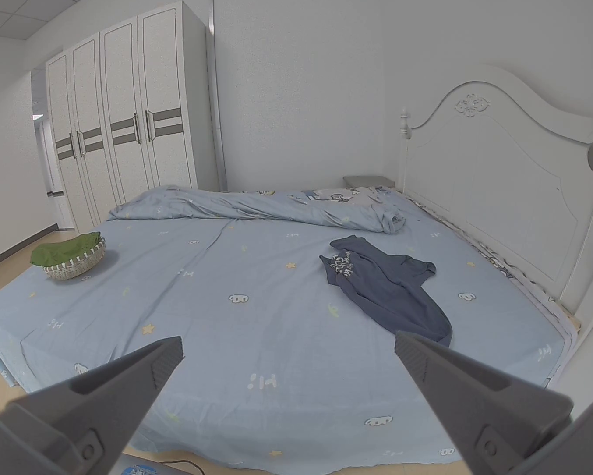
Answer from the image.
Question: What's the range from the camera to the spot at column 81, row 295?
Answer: About 0.53 metres.

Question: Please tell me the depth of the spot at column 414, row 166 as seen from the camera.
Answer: Roughly 1.34 metres.

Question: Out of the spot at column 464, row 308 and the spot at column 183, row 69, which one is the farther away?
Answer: The spot at column 183, row 69 is the more distant one.

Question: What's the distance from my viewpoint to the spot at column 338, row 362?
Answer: That's 0.40 metres.

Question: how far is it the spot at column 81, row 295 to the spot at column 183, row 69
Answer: That's roughly 1.56 metres.

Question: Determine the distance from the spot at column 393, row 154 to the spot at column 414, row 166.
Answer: The distance is about 0.47 metres.

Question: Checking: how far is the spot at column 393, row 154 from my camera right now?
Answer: I'd say 1.75 metres.

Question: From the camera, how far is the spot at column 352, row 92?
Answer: About 1.78 metres from the camera.

